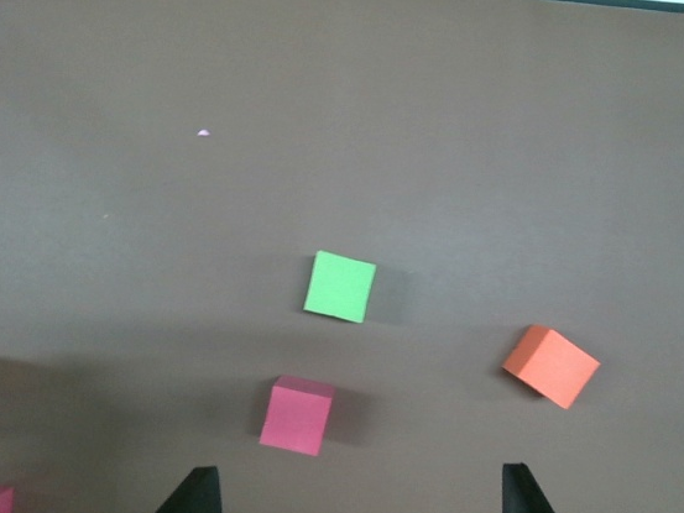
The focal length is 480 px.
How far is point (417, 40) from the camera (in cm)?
52.5
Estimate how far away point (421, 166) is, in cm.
52.9
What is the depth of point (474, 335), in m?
0.535
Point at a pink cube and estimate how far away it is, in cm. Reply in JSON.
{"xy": [296, 420], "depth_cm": 47.1}
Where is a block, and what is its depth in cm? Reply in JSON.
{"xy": [546, 361], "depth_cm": 47.7}
